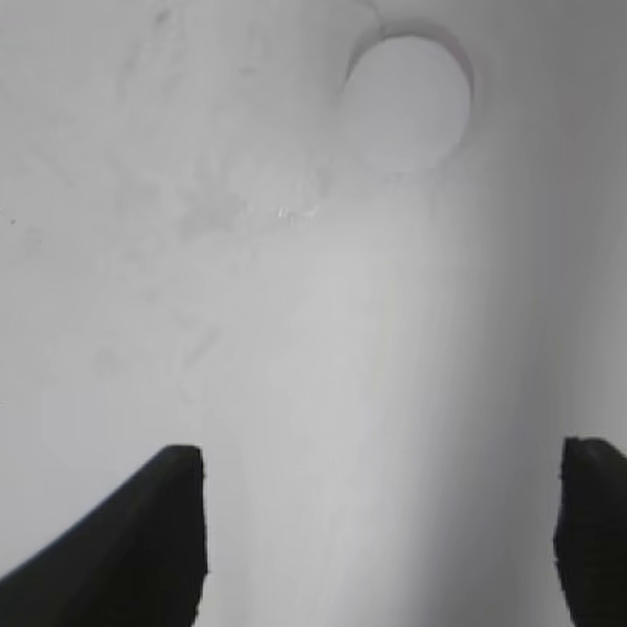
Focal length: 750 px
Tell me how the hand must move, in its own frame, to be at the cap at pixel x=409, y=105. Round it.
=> Approximately 0.01 m right, 0.04 m up and 0.14 m forward.
